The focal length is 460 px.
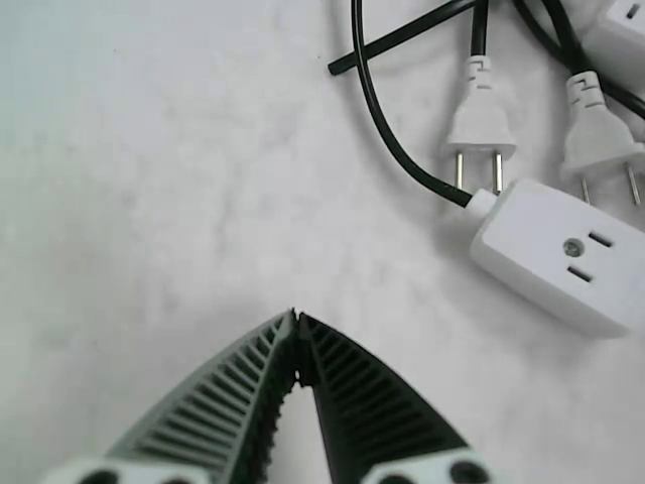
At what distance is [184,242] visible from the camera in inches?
5.98

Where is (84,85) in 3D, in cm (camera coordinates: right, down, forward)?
(-8.4, -5.6, 17.0)

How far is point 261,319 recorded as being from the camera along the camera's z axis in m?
0.143

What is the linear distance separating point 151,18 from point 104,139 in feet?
0.161

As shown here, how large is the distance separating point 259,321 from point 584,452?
98 millimetres

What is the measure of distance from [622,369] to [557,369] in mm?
18

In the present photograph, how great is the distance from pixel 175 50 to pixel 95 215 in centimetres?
6.5

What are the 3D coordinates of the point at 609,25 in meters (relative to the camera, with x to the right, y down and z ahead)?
(0.095, -0.067, 0.145)

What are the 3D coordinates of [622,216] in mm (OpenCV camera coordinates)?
(92, -6, 137)

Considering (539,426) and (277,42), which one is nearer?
(539,426)

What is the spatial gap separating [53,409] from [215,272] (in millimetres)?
67

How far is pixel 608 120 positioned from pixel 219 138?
0.123 m

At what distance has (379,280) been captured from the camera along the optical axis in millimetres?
140

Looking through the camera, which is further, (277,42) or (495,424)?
(277,42)

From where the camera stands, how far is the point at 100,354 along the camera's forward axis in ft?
0.485

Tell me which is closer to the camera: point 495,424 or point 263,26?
point 495,424

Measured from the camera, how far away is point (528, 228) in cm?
12.9

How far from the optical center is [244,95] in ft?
0.524

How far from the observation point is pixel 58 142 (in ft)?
0.546

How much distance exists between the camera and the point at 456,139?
0.463ft

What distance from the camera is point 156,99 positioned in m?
0.164
